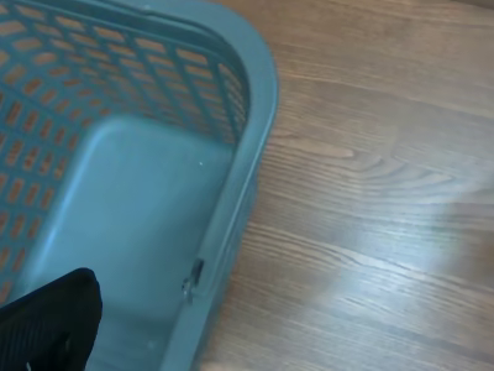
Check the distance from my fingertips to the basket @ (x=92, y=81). 0.411 m
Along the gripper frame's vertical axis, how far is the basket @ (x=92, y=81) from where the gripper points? 0.049 m down
